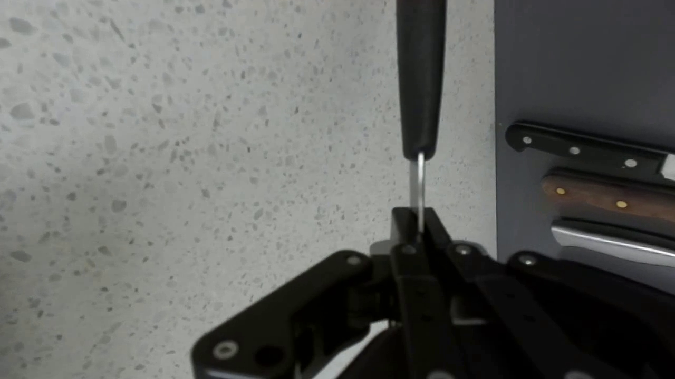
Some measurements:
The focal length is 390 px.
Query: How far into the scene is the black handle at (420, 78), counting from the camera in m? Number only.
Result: 0.137
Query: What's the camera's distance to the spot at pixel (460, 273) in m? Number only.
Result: 0.112
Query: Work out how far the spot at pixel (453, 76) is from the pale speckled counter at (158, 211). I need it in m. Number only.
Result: 0.216
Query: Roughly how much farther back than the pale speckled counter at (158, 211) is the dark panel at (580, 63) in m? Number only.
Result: 0.141
